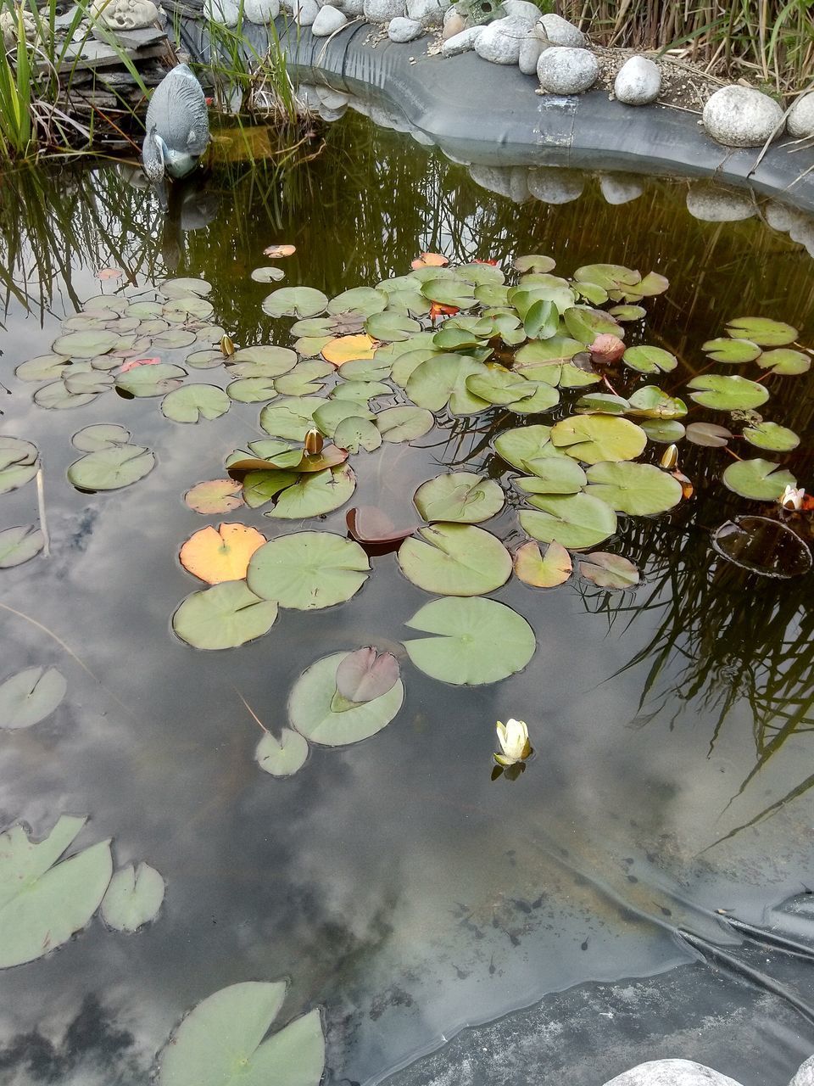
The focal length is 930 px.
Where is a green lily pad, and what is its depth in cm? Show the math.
Location: (470, 640)
Opposite edges: (405, 640), (535, 644)
Size in the image = √((535 - 405)² + (644 - 640)²) = 130 px
True size ≈ 18.1 cm
Distance = focal length × true size / size in the image = 930 × 18.1 / 130 = 129.5 cm
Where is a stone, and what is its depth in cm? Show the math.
Location: (741, 117)
Opposite edges: (702, 113), (783, 122)
Size in the image = √((783 - 702)² + (122 - 113)²) = 81 px
True size ≈ 21.1 cm
Distance = focal length × true size / size in the image = 930 × 21.1 / 81 = 242.3 cm
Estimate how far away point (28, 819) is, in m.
1.170
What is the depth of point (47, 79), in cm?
265.4
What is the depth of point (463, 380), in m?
1.651
